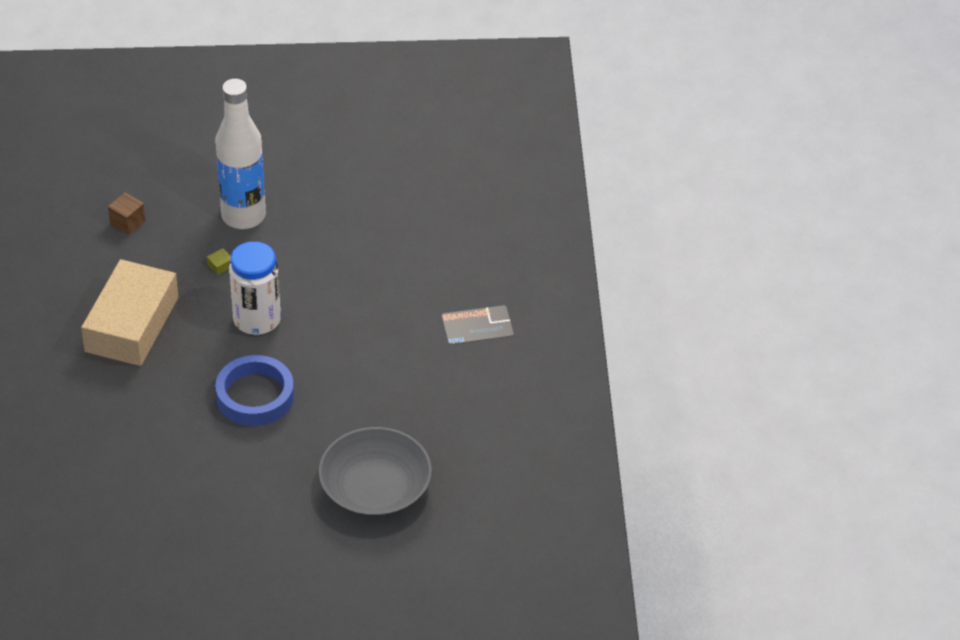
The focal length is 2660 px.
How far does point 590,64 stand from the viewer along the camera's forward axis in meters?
5.051

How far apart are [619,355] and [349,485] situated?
133.7 cm

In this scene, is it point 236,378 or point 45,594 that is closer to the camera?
point 45,594

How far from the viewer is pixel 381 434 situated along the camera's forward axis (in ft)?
10.869

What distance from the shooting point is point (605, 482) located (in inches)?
129.87

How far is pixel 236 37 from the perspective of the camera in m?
5.087

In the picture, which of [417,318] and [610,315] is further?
[610,315]

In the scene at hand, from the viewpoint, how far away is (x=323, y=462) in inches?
128.92

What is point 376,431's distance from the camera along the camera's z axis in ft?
10.865

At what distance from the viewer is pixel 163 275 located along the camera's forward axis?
3.460 meters

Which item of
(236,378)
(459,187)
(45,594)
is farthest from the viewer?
(459,187)

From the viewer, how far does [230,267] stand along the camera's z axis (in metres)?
3.399

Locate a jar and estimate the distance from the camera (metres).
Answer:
[255,288], 3.385 metres

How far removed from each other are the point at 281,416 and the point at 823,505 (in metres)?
1.281

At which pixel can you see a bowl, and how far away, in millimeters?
(375,470), 3301 millimeters

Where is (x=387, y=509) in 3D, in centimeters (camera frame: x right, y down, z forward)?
(-11.3, 23.1, 325.2)

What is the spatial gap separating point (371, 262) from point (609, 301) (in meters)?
1.151

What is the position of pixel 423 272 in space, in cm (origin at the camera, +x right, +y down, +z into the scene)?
(-7.5, -6.3, 353.6)

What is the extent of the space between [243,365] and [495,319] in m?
0.338
